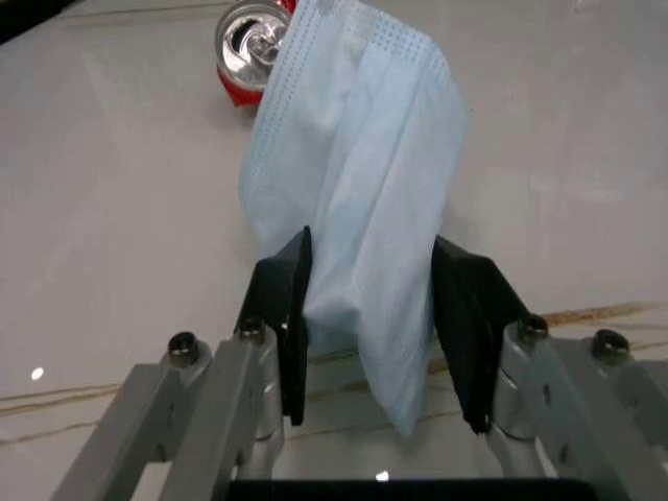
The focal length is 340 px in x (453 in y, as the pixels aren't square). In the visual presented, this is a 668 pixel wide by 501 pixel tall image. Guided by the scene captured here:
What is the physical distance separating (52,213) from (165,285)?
93mm

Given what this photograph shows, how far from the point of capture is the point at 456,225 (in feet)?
0.488

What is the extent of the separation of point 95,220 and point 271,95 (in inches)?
4.37

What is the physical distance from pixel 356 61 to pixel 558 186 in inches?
4.11

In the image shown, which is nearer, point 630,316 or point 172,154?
point 630,316

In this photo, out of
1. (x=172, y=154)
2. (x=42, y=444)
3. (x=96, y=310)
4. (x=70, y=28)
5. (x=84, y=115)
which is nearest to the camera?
(x=42, y=444)

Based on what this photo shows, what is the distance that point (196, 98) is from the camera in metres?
0.244

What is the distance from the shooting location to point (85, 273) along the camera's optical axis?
6.06 inches

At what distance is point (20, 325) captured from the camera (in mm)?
140

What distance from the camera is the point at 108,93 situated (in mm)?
265

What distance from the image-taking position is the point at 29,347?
5.25 inches

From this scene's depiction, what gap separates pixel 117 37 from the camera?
0.342 metres

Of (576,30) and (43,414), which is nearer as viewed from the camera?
(43,414)

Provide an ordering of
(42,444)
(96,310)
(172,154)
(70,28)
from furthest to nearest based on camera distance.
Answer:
(70,28), (172,154), (96,310), (42,444)

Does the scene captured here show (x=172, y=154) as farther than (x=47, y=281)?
Yes

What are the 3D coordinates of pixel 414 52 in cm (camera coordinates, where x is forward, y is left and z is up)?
(12.8, -3.1, 5.6)

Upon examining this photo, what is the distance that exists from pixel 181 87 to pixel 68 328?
170 mm

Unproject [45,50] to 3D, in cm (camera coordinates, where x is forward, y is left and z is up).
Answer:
(34.1, 29.3, 15.2)

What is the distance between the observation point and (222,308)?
0.445 ft

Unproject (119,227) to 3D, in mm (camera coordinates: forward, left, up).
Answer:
(170, 108, 8)

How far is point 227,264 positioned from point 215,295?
13mm

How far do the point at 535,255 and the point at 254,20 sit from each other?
186 mm

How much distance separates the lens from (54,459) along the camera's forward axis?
0.107 meters
